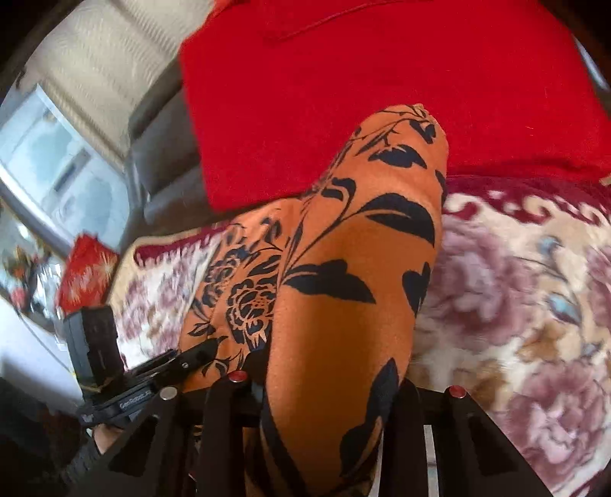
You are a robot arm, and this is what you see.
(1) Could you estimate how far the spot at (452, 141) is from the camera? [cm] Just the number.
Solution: 25.1
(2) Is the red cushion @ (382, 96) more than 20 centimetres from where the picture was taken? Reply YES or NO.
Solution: YES.
